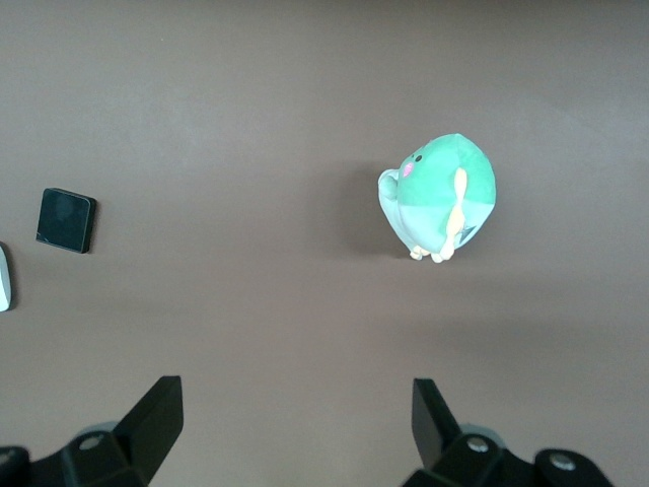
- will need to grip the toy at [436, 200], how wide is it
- about 0.108 m
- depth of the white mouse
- about 0.595 m
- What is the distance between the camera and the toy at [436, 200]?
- about 0.398 m
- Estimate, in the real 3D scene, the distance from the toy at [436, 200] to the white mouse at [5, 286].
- about 0.643 m
